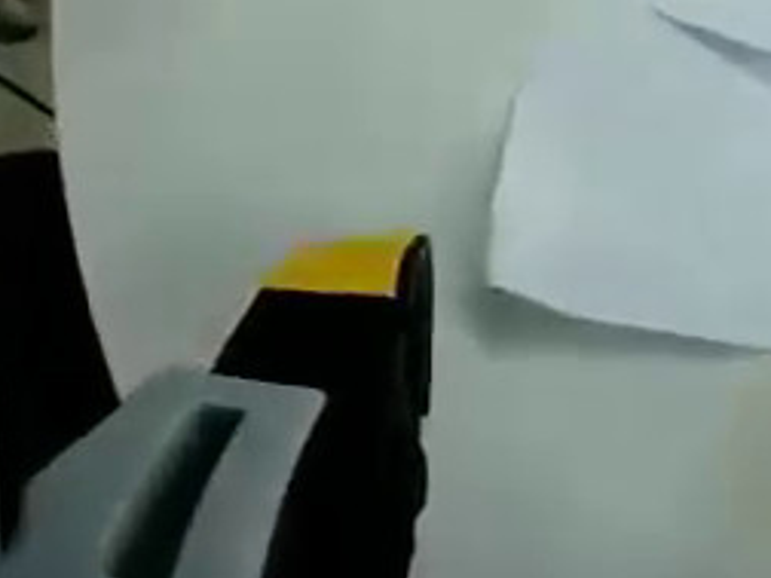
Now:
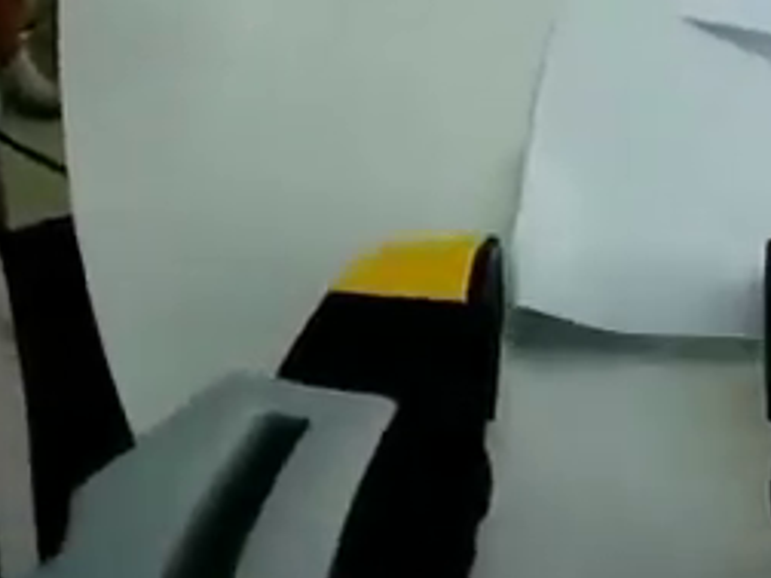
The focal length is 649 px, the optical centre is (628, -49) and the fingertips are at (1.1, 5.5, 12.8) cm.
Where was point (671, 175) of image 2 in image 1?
[648, 175]
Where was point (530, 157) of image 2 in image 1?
[511, 145]
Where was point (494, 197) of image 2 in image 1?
[471, 182]
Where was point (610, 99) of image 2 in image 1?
[593, 95]
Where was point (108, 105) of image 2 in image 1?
[98, 51]
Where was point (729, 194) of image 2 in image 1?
[704, 199]
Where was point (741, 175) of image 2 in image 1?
[716, 183]
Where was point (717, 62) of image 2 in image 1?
[700, 70]
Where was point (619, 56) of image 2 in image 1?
[605, 53]
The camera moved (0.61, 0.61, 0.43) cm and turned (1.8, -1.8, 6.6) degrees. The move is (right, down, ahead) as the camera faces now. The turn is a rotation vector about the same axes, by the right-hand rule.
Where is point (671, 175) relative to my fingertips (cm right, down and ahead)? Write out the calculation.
Match in image 1: (648, 175)
Lens distortion: small
Without the rotation = (648, 175) rotated by (-1.8, 1.8, -6.6) degrees = (696, 193)
Parallax in x = 696 - 671 = 25 px
Pixels from centre = 696 - 628 = 68 px
Depth = (focal length * move right - pixels from centre * move ahead) / parallax = (649 * 0.61 - 68 * 0.43) / 25 = (395.89 - 29.24) / 25 = 366.65 / 25 = 14.7 cm
Right of the camera: about 1.0 cm
Down from the camera: about 5.3 cm
Offset = (right, down, depth) - fingertips = (1.0, 5.3, 14.7) - (1.1, 5.5, 12.8) = (-0.1, -0.2, 1.9) cm
Between the fingers? no
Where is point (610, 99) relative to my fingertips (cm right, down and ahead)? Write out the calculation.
Match in image 1: (593, 95)
Lens distortion: small
Without the rotation = (593, 95) rotated by (-1.8, 1.8, -6.6) degrees = (631, 118)
Parallax in x = 631 - 610 = 21 px
Pixels from centre = 631 - 628 = 3 px
Depth = (focal length * move right - pixels from centre * move ahead) / parallax = (649 * 0.61 - 3 * 0.43) / 21 = (395.89 - 1.29) / 21 = 394.6 / 21 = 18.8 cm
Right of the camera = (x - centre x) * depth / focal length = (610 - 628) * 18.8 / 649 = -0.5 cm
Down from the camera = (y - centre y) * depth / focal length = (99 - (-49)) * 18.8 / 649 = 4.3 cm
Offset = (right, down, depth) - fingertips = (-0.5, 4.3, 18.8) - (1.1, 5.5, 12.8) = (-1.6, -1.2, 6.0) cm
Between the fingers? no
